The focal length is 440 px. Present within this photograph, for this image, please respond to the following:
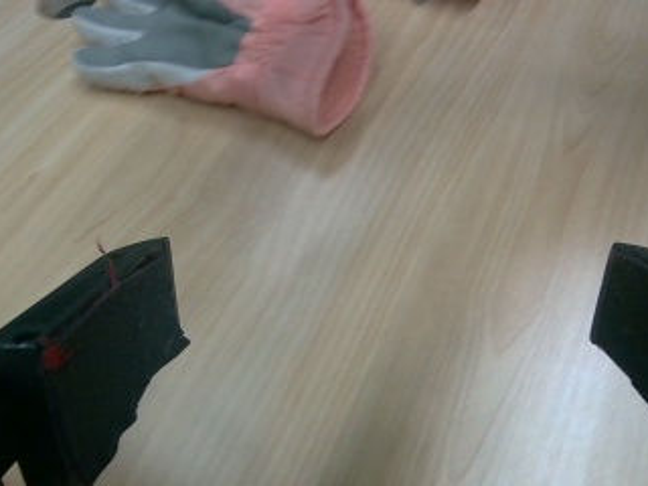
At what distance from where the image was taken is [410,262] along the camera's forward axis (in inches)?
8.74

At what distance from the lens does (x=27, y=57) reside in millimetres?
330

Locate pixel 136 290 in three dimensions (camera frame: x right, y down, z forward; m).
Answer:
(-0.030, 0.008, 0.071)

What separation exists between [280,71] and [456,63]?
0.399 ft

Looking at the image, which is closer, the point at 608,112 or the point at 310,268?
the point at 310,268

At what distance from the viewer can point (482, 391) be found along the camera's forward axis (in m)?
0.190

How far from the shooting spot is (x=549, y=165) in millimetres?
240

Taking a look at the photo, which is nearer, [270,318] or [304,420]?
[304,420]

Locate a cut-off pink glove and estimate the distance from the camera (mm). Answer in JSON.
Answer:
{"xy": [290, 55], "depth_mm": 236}

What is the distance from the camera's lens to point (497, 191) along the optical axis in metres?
0.235

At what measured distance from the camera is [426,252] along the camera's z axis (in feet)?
0.734

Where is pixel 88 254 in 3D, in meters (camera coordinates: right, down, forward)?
(-0.129, 0.006, 0.246)

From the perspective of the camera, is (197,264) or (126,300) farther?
(197,264)

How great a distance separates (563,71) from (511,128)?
61 mm

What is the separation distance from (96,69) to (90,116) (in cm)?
3.0

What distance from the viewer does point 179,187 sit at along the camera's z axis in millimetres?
260

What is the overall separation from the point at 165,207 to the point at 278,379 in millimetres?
120

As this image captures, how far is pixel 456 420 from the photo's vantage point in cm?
18.6
